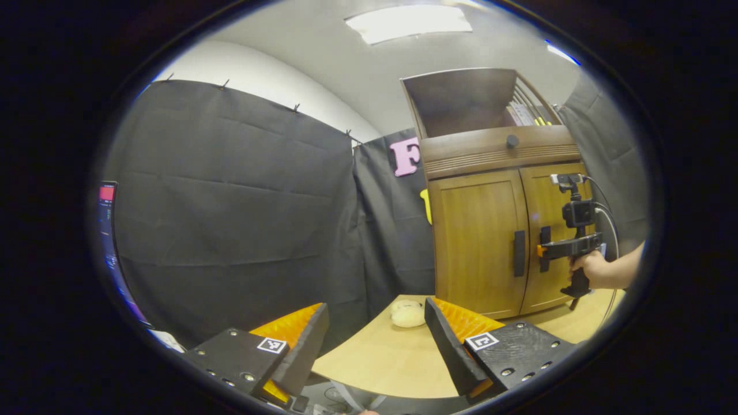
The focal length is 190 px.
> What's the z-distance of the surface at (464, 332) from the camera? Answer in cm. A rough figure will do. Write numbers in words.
Seven centimetres
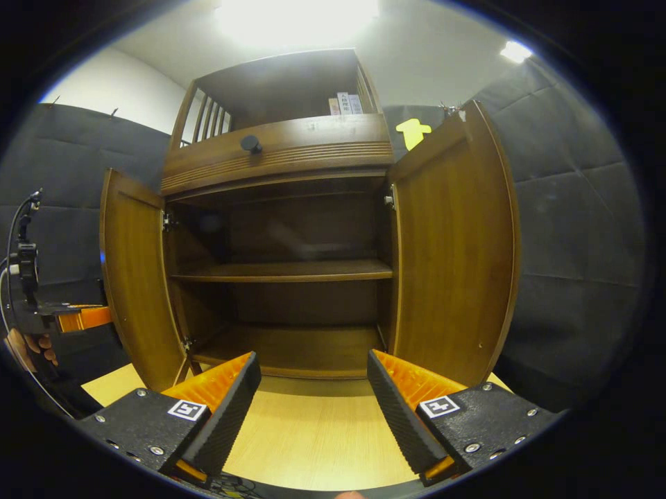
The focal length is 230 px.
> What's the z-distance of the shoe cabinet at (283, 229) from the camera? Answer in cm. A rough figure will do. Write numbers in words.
Seventy-seven centimetres
